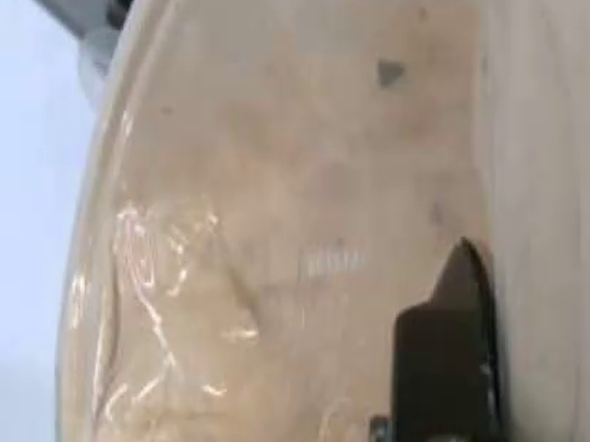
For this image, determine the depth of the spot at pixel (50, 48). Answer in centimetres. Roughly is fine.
Looks like 63 cm.
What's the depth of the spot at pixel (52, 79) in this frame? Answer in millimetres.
Around 636 mm.
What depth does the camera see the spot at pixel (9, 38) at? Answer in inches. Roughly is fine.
I'd say 25 in.
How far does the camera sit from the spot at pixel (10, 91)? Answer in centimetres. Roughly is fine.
About 63 cm from the camera.
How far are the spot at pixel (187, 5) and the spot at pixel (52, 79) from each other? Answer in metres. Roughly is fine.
About 0.46 m.
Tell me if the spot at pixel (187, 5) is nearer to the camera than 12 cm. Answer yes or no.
No
